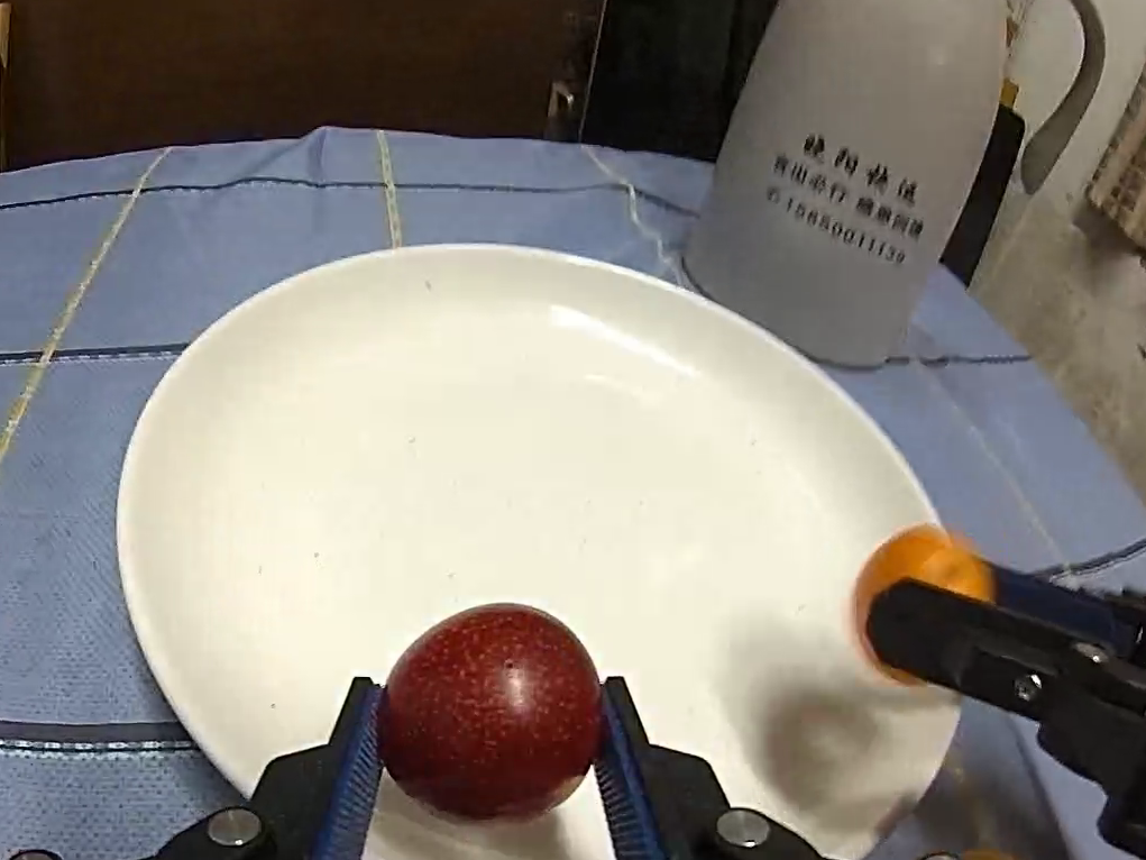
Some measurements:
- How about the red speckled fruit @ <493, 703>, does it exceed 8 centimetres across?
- nope
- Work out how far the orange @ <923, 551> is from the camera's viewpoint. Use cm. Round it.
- Somewhere near 13 centimetres.
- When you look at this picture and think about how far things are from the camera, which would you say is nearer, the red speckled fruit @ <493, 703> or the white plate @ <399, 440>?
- The red speckled fruit is closest.
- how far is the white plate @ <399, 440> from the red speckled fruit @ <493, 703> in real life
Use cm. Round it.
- About 14 centimetres.
